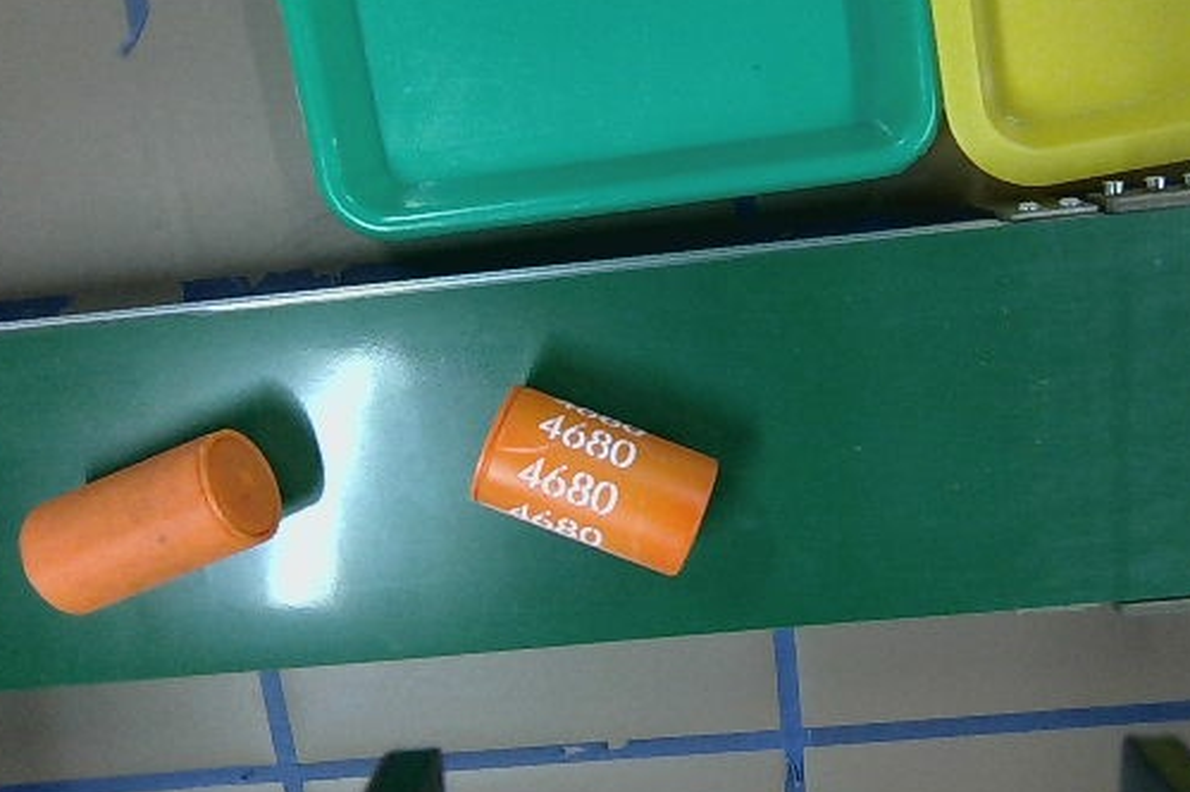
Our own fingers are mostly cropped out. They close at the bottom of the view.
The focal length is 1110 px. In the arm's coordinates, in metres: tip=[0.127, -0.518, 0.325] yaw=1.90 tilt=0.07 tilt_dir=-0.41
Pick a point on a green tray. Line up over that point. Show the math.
Green tray: pixel (585, 3)
Spot straight below the gripper: (759, 408)
Error right in the image: about -0.069 m
Error up in the image: about 0.158 m
Image right, in the arm's axes = (cos(yaw), sin(yaw)) = (cos(1.90), sin(1.90)) = (-0.323, 0.946)
Image up, in the arm's axes = (-sin(yaw), cos(yaw)) = (-0.946, -0.323)
Move = error right * image right + error up * image up = -0.069 * (-0.323, 0.946) + 0.158 * (-0.946, -0.323) = (-0.127, -0.116) m
New position = tip + move = (0.127, -0.518) + (-0.127, -0.116) = (0.000, -0.634) m
Length of the move = sqrt((-0.127)^2 + (-0.116)^2) = 0.172 m
Lined up before moving (within 0.02 m)? 0.172 >= 0.02, so no
